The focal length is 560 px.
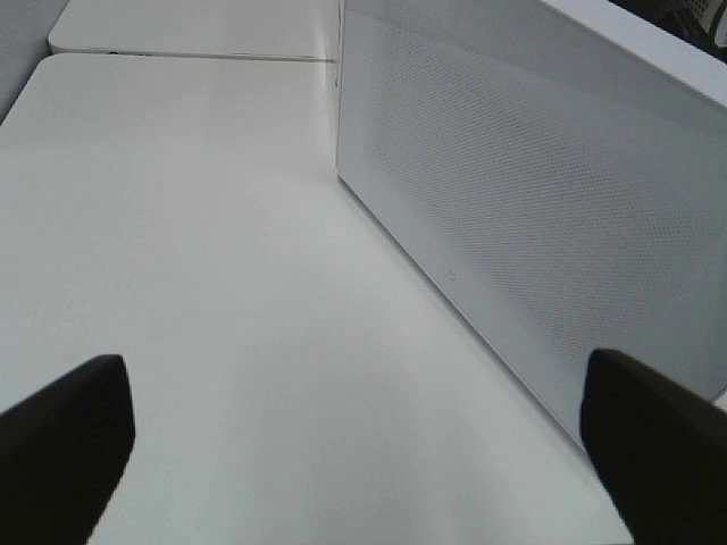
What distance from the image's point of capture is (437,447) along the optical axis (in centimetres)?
37.0

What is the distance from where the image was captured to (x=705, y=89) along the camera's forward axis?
0.23 m

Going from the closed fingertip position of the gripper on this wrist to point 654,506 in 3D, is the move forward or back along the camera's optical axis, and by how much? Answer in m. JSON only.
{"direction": "back", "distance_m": 0.023}

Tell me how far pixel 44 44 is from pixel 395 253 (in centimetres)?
50.7

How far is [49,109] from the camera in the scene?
58.8cm

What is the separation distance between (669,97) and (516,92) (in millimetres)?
87

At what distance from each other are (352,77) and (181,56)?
1.040ft

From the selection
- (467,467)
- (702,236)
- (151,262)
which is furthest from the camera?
(151,262)

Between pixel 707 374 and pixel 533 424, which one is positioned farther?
pixel 533 424

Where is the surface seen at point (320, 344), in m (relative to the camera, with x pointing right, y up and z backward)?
(-0.030, -0.072, -0.417)

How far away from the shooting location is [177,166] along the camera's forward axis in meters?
0.54

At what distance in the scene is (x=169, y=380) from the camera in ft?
1.28

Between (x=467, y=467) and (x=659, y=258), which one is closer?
(x=659, y=258)

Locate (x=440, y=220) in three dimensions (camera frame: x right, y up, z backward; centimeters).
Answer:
(5.9, 2.0, -42.0)

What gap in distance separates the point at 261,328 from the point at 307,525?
143mm

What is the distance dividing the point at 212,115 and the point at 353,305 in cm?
28.7

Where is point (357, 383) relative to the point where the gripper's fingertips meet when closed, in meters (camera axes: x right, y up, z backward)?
(-0.003, -0.064, -0.277)

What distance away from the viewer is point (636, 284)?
0.29 m

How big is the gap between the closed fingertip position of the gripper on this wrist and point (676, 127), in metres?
0.20

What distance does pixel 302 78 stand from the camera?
2.144ft

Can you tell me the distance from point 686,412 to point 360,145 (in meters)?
0.41

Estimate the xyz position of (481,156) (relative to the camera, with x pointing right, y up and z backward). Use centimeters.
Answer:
(7.5, 5.8, -35.3)

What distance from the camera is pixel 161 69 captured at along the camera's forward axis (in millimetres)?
648

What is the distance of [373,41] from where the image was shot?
410 millimetres

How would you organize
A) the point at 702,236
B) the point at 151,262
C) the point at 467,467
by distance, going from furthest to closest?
the point at 151,262
the point at 467,467
the point at 702,236

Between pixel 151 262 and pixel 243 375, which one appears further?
pixel 151 262

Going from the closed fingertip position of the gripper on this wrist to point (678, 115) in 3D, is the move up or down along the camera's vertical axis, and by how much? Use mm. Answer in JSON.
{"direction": "up", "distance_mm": 87}
